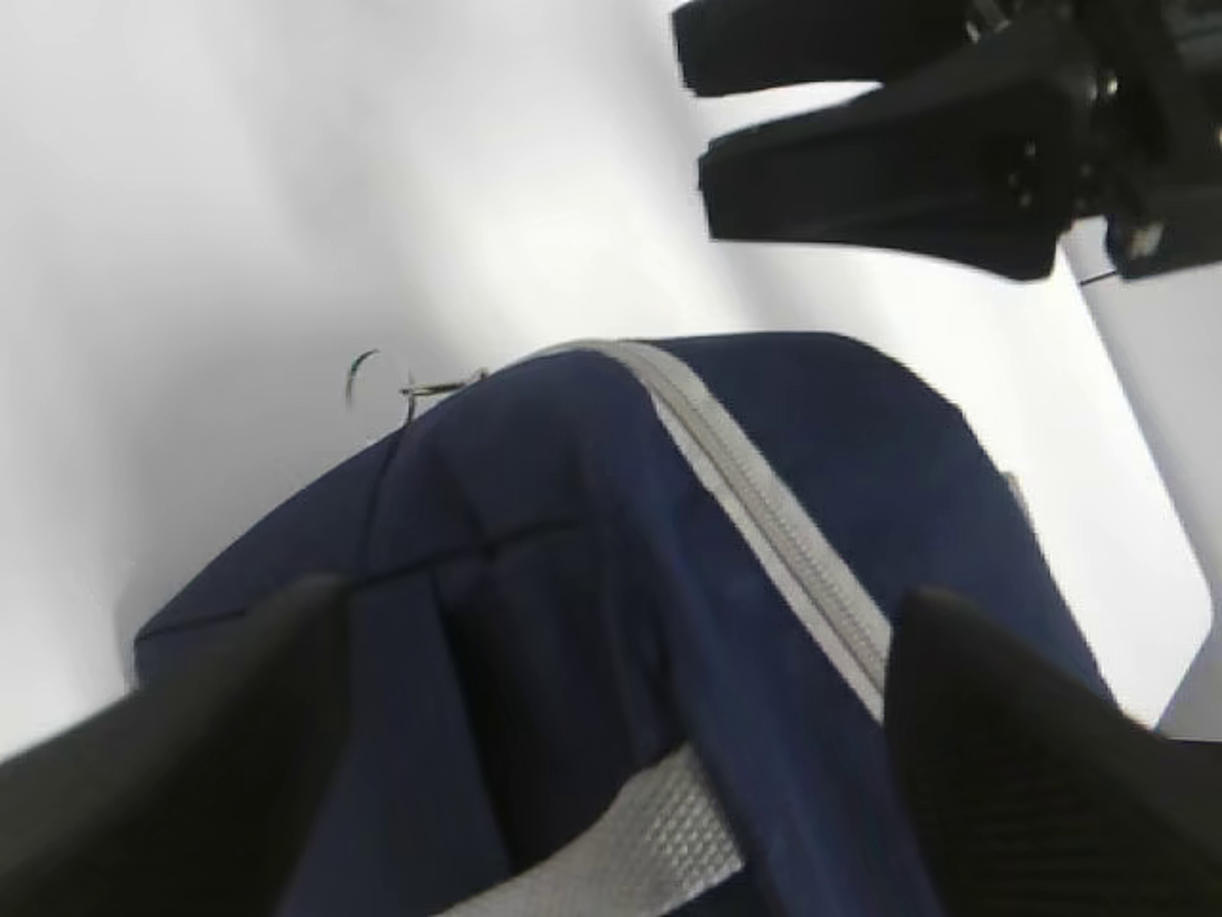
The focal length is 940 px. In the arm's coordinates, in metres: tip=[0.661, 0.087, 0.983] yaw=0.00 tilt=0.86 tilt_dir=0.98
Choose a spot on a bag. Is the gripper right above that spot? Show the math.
Bag: pixel (634, 562)
Where the gripper would land: (237, 719)
Gap right in the image ≈ 0.019 m
Gap up in the image ≈ 0.024 m
Image right, in the arm's axes = (cos(yaw), sin(yaw)) = (cos(0.00), sin(0.00)) = (1.000, 0.000)
Image up, in the arm's axes = (-sin(yaw), cos(yaw)) = (0.000, 1.000)
Move = gap right * image right + gap up * image up = 0.019 * (1.000, 0.000) + 0.024 * (0.000, 1.000) = (0.019, 0.024) m
New position = tip + move = (0.661, 0.087) + (0.019, 0.024) = (0.680, 0.111) m
Distance to move = sqrt(0.019^2 + 0.024^2) = 0.031 m
Lined up (within 0.02 m)? 0.031 >= 0.02, so no
